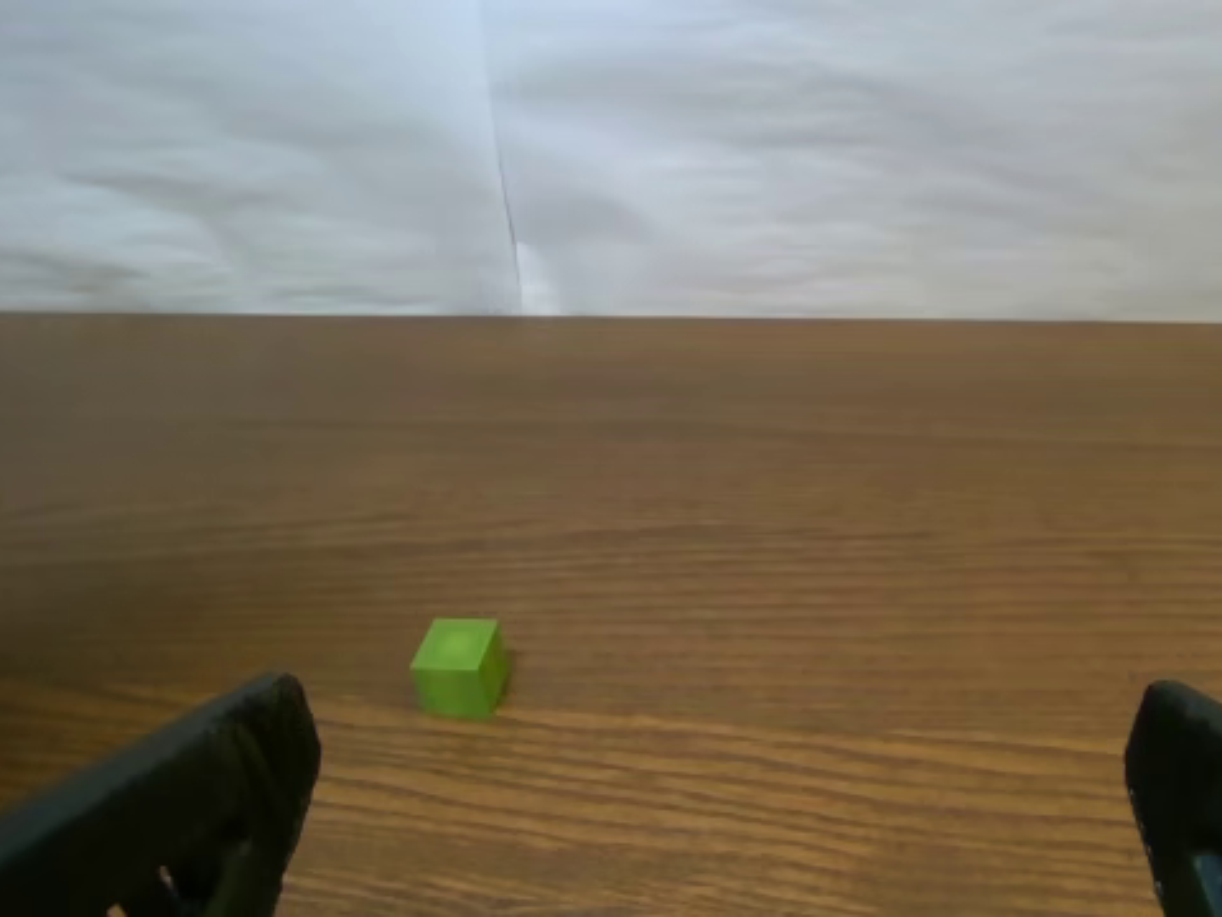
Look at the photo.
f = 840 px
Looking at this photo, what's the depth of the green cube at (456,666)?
about 31 centimeters
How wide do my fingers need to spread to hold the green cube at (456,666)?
about 4 centimeters
